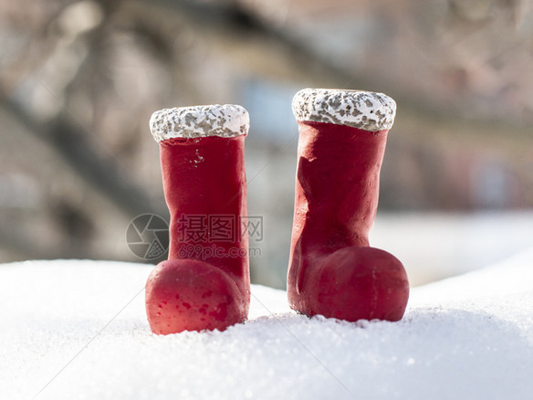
What's the depth to the white speckled trim at (345, 108)?

Approx. 21.7 centimetres

Estimate depth: the boot shaft at (207, 200).

Approx. 22.7 centimetres

Estimate the camera's range to the boot toe at (355, 286).

Approx. 20.5 centimetres

Is the red boot at (342, 209) at less than 29 centimetres from the camera? Write 1 for yes and 0 for no.

1

